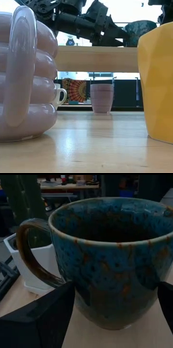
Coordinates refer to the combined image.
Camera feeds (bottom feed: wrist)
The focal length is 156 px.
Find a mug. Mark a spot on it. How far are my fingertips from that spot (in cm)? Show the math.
Where the fingertips would meet: pixel (119, 290), depth ≈ 11.0 cm
Mug: pixel (116, 261), depth ≈ 8.4 cm
Ahead = object depth - fingertip depth = 8.4 - 11.0 = -2.6 cm
Right of the fingertips ≈ -0.4 cm
Down from the fingertips ≈ -2.0 cm
Distance = √(ahead² + right² + down²) = √((-2.6)² + (-0.4)² + (-2.0)²) = 3.3 cm
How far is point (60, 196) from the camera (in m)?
2.541
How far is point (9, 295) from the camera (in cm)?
38.9
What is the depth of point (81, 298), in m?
0.112
